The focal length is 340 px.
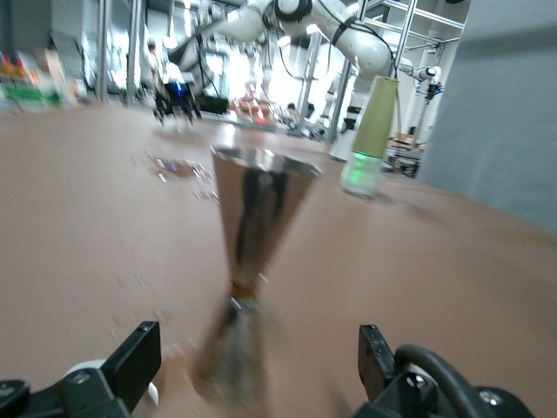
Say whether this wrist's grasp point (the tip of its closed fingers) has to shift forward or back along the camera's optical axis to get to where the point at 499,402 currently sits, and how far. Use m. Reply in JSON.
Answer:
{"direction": "back", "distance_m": 0.072}

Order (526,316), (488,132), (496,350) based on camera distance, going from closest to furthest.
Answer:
1. (496,350)
2. (526,316)
3. (488,132)

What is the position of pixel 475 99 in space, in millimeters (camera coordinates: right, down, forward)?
(988, -574, 1699)

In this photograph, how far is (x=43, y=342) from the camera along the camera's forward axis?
17.5 centimetres

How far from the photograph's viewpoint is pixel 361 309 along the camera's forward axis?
0.884 feet

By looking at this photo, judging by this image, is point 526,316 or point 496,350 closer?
point 496,350

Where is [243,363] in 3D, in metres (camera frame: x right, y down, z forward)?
(-0.021, 0.085, 0.189)

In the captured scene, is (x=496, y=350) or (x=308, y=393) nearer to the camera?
(x=308, y=393)

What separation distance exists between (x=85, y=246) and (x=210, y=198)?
0.208 metres

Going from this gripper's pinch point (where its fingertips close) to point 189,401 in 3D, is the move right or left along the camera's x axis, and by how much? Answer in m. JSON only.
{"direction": "left", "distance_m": 0.033}

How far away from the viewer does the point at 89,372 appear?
0.109m

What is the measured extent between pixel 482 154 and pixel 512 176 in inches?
8.11

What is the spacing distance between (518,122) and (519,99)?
0.330ft

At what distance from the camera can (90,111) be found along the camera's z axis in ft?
3.843

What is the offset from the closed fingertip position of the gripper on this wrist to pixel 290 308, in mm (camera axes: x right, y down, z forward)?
(17, 9, 87)

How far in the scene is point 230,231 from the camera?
210mm

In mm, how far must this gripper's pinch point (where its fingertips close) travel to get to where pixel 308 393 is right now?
44

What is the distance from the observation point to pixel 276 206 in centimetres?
19.4

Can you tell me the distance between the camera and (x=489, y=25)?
1.654m

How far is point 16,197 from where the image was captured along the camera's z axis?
344mm

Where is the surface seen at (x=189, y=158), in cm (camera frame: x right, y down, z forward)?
(-19.7, -11.7, 72.1)

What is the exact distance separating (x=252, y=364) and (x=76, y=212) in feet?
0.834

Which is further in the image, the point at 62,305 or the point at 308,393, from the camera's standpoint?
the point at 62,305

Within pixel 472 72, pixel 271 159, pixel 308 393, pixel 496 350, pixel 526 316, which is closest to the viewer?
pixel 308 393

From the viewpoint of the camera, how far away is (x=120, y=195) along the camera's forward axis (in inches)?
16.26

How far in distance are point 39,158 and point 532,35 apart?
1.842 m

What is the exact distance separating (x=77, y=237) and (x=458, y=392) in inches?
11.80
